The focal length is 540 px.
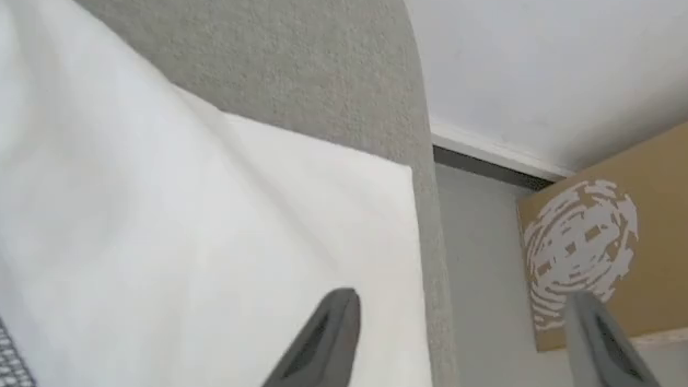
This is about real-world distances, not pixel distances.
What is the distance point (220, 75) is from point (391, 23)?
14.0 centimetres

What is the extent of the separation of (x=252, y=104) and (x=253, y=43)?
34mm

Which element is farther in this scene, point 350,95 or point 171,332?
point 350,95

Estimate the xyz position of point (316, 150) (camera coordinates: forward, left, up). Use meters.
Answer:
(0.246, 0.011, 0.019)

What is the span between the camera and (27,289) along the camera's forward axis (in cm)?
13.4

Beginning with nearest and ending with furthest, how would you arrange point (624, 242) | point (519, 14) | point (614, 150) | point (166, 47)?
point (166, 47), point (519, 14), point (624, 242), point (614, 150)

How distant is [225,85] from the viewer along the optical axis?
0.240 m

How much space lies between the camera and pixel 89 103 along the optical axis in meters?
0.151

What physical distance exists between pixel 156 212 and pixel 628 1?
506 millimetres

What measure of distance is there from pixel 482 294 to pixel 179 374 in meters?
0.615

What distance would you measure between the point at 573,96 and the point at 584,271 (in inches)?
9.24

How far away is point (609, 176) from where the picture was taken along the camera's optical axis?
0.682 meters

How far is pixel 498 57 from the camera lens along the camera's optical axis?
0.581 m

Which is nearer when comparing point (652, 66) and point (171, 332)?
point (171, 332)

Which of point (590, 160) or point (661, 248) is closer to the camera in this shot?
point (661, 248)

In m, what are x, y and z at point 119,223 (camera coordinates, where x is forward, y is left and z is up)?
(0.148, 0.055, -0.008)

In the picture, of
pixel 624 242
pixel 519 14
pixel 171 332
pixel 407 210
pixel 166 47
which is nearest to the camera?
pixel 171 332

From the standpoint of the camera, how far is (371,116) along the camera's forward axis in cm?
28.8

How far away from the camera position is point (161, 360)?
0.471 ft

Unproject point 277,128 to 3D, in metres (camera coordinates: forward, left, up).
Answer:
(0.237, 0.027, 0.027)

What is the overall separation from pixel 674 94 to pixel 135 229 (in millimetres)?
688

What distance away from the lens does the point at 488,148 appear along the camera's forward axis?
749 millimetres

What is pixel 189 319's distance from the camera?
15.2 cm
